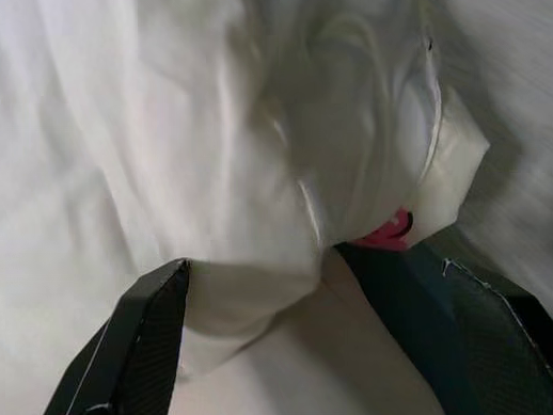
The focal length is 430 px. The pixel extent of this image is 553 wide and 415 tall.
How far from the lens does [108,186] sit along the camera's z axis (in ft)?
0.35

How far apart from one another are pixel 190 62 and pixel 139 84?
0.47 inches

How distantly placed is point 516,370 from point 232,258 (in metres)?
0.06

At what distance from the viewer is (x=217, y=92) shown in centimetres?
9.3

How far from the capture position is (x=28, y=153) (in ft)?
0.36

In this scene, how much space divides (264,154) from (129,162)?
3.1 centimetres

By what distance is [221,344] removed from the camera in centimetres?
12.7

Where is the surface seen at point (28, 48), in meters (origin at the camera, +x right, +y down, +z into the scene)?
(-0.057, -0.036, 0.101)

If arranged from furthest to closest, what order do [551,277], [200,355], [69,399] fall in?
[551,277], [200,355], [69,399]

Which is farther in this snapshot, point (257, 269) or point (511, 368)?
point (257, 269)

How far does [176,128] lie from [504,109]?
47.3 cm

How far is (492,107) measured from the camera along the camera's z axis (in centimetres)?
48.1

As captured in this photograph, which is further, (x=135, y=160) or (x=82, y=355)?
(x=135, y=160)

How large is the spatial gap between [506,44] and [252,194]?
0.51m

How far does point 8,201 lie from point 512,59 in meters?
0.52

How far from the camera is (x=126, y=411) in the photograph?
71 mm

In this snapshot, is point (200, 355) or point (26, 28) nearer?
point (26, 28)

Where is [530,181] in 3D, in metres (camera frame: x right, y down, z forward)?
(0.256, -0.026, 0.440)

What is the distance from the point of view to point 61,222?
114 millimetres

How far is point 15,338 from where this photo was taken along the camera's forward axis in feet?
0.39

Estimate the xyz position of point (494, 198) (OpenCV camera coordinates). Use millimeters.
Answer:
(227, -9, 454)

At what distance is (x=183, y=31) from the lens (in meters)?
0.09

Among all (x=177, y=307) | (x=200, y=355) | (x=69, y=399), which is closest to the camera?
(x=69, y=399)
